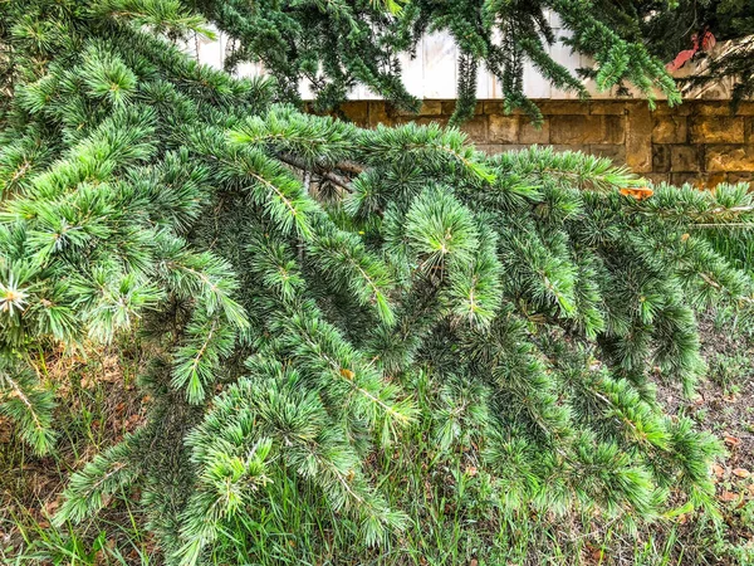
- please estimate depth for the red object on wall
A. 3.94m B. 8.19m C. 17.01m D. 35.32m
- A. 3.94m
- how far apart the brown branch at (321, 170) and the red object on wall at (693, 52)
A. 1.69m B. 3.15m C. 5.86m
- B. 3.15m
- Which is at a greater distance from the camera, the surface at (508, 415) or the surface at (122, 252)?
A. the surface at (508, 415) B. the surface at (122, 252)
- A. the surface at (508, 415)
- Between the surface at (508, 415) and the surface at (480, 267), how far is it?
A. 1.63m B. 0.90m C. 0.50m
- C. 0.50m
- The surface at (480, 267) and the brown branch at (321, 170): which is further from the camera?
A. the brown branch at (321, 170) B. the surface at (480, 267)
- A. the brown branch at (321, 170)
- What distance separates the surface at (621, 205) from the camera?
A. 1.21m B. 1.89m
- B. 1.89m
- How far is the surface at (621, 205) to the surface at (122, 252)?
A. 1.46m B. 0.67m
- A. 1.46m
